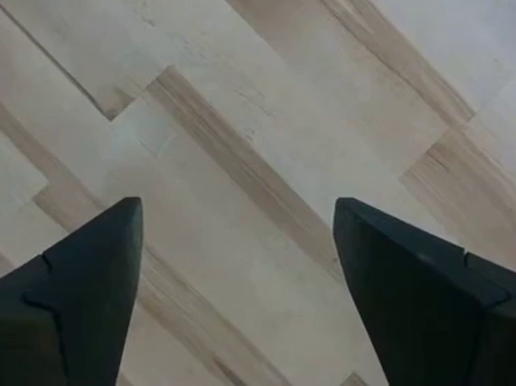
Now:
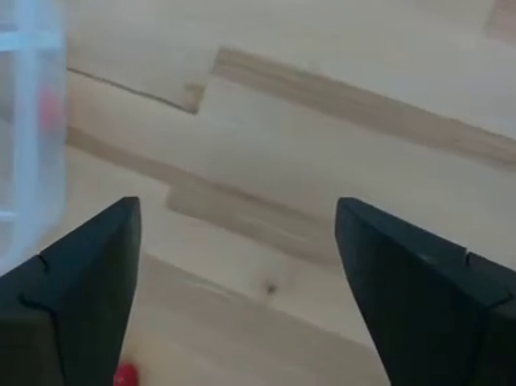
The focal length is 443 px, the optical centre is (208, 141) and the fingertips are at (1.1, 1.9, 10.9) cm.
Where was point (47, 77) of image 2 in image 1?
out of view
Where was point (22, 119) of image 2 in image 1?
out of view
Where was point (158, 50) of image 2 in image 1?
[105, 37]
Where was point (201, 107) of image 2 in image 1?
[120, 117]
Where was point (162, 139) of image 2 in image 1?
[64, 130]
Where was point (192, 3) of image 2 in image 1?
[162, 9]
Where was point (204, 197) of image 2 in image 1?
[80, 209]
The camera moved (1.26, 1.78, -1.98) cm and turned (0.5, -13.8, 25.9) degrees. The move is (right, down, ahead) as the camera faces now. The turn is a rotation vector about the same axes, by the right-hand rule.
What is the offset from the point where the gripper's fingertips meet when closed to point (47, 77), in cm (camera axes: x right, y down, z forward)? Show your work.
Match in image 1: out of view, so can't triangulate
Depth by eye ~ 27.5 cm
Right of the camera = (x - centre x) * depth / focal length = (47 - 208) * 27.5 / 443 = -10.0 cm
Down from the camera = (y - centre y) * depth / focal length = (77 - 141) * 27.5 / 443 = -4.0 cm
From the fingertips = (right, down, depth) - fingertips = (-10.0, -4.0, 27.5) - (1.1, 1.9, 10.9) = (-11.1, -5.9, 16.6) cm
Would the fingertips close on that exact spot? no
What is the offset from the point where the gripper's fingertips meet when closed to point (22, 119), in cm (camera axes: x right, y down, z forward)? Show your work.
Match in image 1: out of view, so can't triangulate
Depth by eye ~ 27.9 cm
Right of the camera = (x - centre x) * depth / focal length = (22 - 208) * 27.9 / 443 = -11.7 cm
Down from the camera = (y - centre y) * depth / focal length = (119 - 141) * 27.9 / 443 = -1.4 cm
From the fingertips = (right, down, depth) - fingertips = (-11.7, -1.4, 27.9) - (1.1, 1.9, 10.9) = (-12.8, -3.3, 17.0) cm
Would the fingertips close on that exact spot? no
